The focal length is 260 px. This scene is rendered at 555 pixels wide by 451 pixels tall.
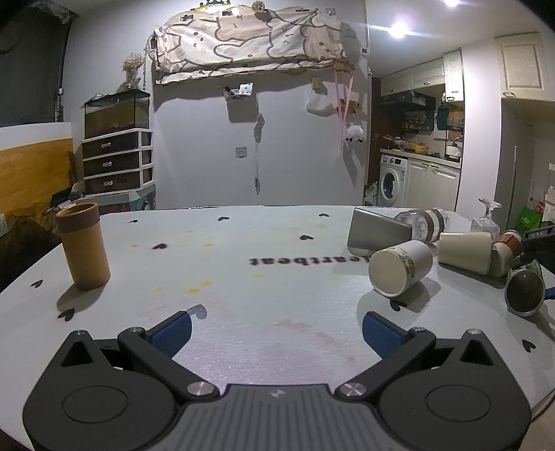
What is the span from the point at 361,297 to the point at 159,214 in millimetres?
563

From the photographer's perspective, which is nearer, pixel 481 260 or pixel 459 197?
pixel 481 260

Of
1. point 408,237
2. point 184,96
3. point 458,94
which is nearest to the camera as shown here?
point 408,237

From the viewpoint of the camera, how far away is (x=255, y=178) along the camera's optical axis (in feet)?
4.139

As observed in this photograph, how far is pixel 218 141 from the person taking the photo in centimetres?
116.8

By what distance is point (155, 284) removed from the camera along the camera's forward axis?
338 mm

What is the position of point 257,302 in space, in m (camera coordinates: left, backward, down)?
(0.024, -0.311, 0.060)

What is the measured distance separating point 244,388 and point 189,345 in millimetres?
203

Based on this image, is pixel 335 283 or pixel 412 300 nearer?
pixel 412 300

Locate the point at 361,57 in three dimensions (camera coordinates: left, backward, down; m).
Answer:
(-0.437, -1.002, -1.014)

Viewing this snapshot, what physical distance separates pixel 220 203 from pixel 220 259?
943 mm

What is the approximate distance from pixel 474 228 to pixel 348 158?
36.54 inches

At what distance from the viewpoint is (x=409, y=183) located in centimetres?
244.2

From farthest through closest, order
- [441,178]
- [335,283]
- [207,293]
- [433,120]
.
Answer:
[433,120] > [441,178] > [335,283] > [207,293]

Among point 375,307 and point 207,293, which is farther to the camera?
point 207,293

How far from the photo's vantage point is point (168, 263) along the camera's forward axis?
0.400 meters

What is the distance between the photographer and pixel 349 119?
1.142 meters

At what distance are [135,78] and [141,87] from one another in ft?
0.233

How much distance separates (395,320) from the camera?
27.6 centimetres

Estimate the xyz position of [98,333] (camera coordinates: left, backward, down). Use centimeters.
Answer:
(20.6, -23.5, 9.3)

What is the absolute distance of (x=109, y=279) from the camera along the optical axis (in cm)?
34.3

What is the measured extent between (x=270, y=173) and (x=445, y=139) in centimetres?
232.1

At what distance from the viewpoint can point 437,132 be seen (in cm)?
236.5
